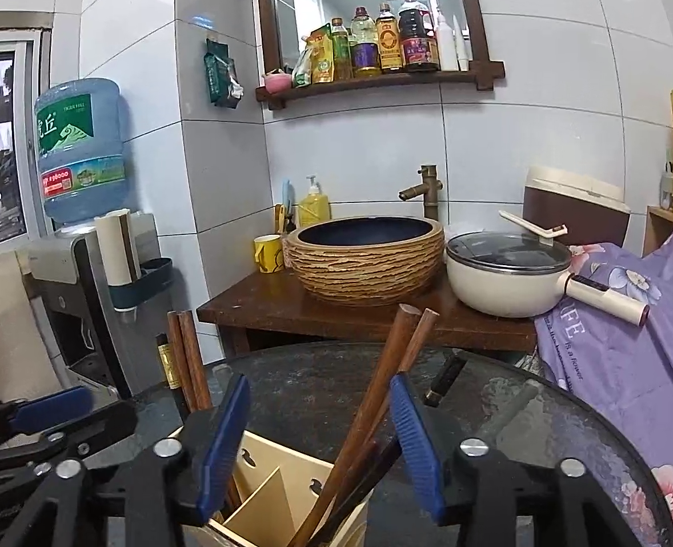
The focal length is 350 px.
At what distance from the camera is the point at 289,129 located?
43.41 inches

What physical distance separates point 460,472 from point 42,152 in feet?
3.417

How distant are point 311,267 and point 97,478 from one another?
2.284ft

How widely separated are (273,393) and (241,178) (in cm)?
73.0

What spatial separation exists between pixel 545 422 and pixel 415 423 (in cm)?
40.9

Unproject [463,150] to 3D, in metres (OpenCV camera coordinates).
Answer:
(0.377, -0.363, 0.948)

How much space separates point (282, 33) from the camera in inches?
39.19

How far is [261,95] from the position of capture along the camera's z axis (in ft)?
3.357

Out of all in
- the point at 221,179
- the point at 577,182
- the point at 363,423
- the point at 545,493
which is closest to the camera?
the point at 545,493

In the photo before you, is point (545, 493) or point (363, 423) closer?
point (545, 493)

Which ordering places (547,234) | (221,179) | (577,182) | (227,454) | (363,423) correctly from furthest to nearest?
(221,179), (577,182), (547,234), (363,423), (227,454)

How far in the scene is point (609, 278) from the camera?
20.52 inches

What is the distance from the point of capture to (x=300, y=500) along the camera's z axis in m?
0.209

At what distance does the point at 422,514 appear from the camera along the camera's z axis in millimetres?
284

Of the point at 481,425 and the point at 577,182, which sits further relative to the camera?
the point at 577,182

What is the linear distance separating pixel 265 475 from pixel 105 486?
0.186 metres

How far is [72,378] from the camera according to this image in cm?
85.3

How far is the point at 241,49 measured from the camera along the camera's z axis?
3.126 feet

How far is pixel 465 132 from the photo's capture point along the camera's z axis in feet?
3.045

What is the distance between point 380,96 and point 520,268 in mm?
689

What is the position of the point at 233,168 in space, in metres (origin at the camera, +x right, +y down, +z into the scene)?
(-0.302, -0.316, 0.986)

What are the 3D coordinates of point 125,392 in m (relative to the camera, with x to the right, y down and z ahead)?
(-0.576, 0.324, 0.797)

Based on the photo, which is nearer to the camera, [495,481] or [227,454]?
[495,481]
